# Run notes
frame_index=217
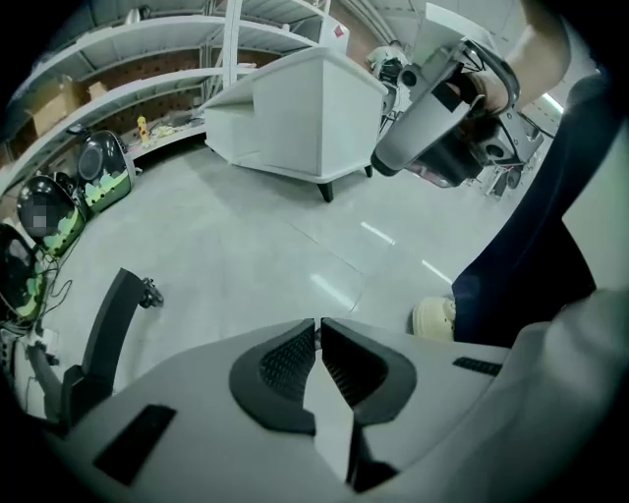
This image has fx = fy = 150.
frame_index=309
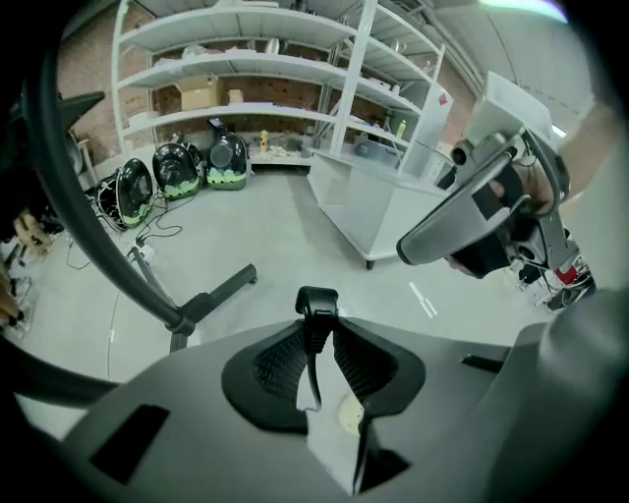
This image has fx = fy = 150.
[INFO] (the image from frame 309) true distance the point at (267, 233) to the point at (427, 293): 922 mm
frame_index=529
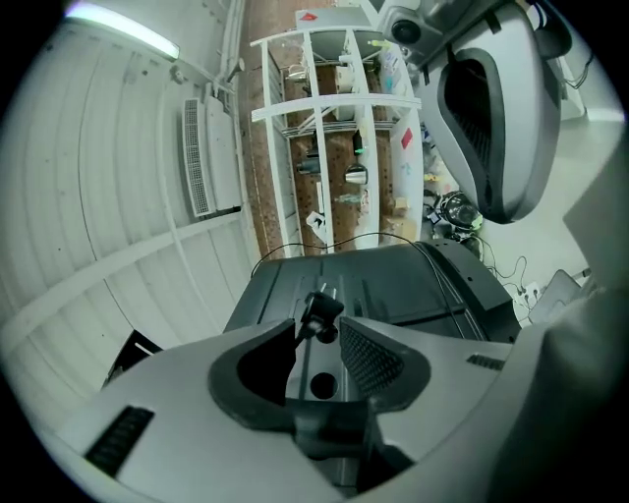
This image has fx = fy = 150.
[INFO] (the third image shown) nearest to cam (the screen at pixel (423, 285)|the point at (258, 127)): The screen at pixel (423, 285)
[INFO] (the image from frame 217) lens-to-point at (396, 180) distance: 777 mm
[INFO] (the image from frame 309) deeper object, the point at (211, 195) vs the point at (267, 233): The point at (211, 195)
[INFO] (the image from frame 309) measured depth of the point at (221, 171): 898 mm
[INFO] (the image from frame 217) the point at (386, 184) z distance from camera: 706 mm
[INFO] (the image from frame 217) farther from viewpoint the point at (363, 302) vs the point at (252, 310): The point at (363, 302)
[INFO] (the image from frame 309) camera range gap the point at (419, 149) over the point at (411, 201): 1030 mm
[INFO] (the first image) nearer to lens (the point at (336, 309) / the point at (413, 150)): The point at (413, 150)
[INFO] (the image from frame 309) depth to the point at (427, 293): 685 mm
